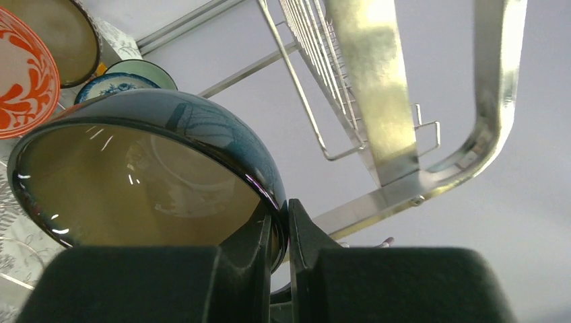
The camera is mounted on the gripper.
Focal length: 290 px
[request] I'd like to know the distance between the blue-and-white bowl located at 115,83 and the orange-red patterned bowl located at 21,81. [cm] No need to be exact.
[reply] 13 cm
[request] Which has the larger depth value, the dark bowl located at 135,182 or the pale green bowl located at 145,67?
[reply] the pale green bowl
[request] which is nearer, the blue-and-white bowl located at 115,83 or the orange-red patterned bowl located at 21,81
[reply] the orange-red patterned bowl
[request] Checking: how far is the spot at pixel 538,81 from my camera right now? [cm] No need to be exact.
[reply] 64 cm
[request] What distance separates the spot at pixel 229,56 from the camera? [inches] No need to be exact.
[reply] 29 in
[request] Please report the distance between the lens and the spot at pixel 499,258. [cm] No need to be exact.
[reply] 66 cm
